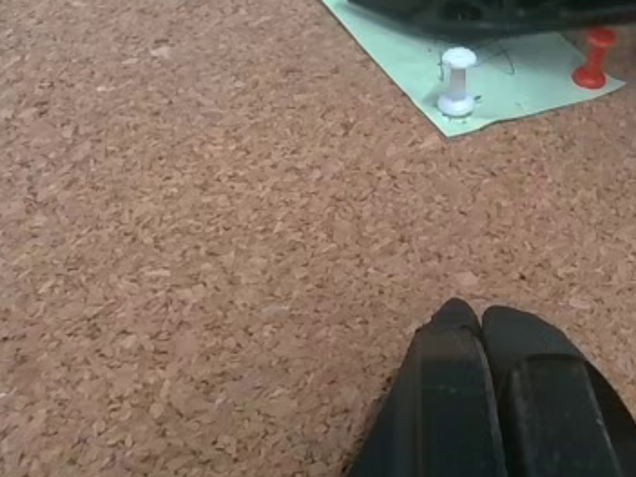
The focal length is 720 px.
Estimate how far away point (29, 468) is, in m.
0.087
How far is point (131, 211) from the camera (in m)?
0.117
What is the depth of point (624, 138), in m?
0.149
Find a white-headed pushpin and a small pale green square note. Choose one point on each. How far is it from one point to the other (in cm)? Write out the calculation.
White-headed pushpin: pixel (455, 102), depth: about 14.7 cm
Small pale green square note: pixel (520, 77), depth: about 15.9 cm
Difference in the image plane: about 1.7 cm
Depth difference = 15.9 - 14.7 = 1.2 cm
Straight-line distance = sqrt(difference in the image plane^2 + depth difference^2) = sqrt(1.7^2 + 1.2^2) = 2.1 cm
